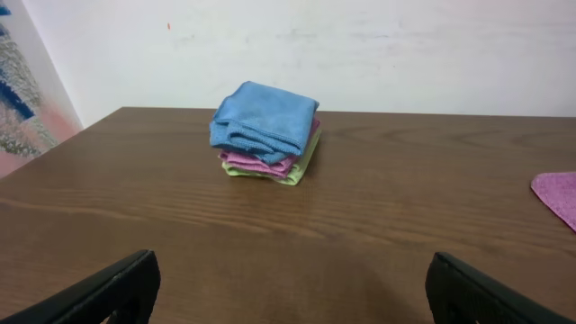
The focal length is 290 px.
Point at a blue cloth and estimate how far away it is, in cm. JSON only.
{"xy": [261, 124], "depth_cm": 37.6}
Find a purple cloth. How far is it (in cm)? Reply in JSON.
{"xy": [243, 161], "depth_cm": 38.9}
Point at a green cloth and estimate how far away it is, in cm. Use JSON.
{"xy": [299, 167], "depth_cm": 41.1}
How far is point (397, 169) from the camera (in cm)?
42.6
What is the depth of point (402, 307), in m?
0.251
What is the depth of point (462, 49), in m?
0.545
